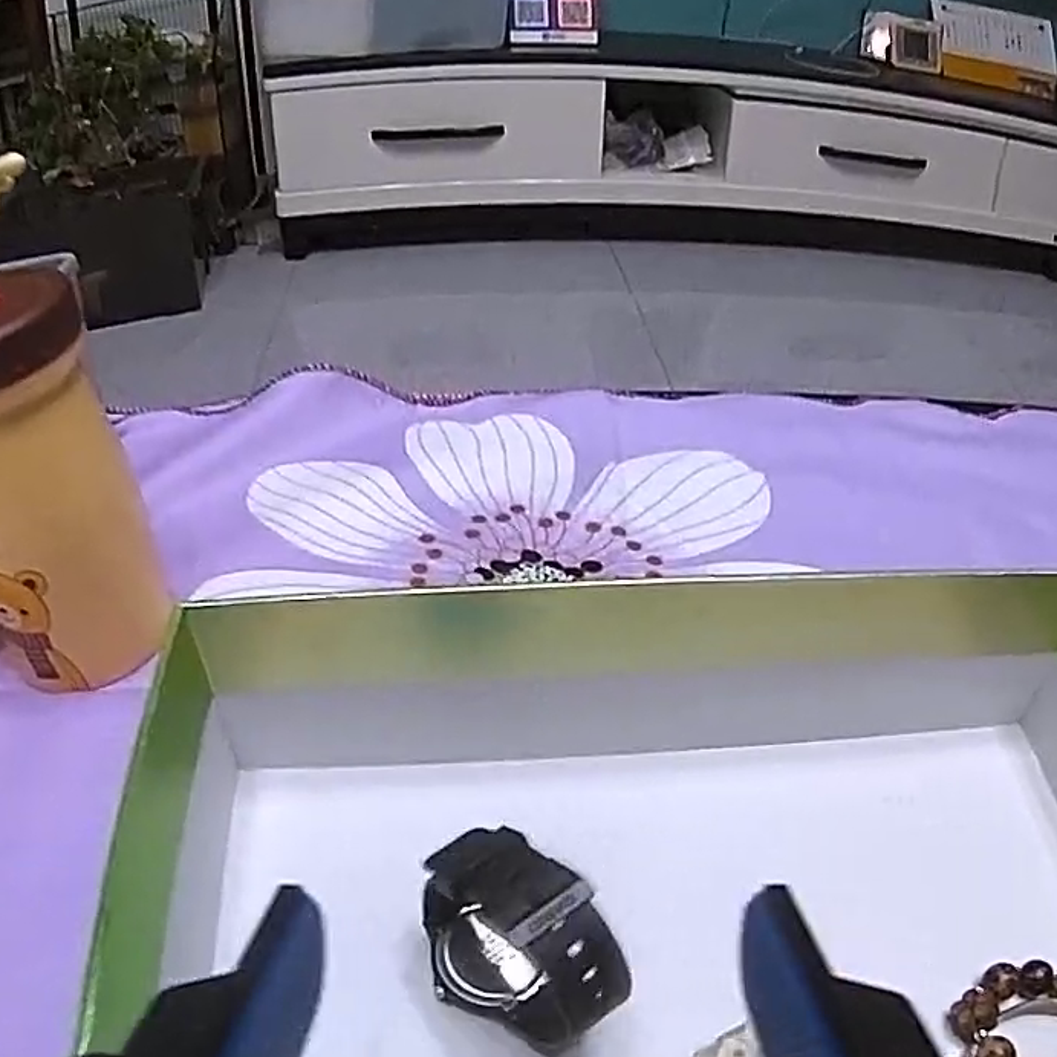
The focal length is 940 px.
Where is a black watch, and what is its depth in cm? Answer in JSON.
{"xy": [523, 946], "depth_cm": 18.7}
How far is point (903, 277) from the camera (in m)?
1.68
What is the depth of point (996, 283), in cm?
170.8
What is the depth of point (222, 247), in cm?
167.4
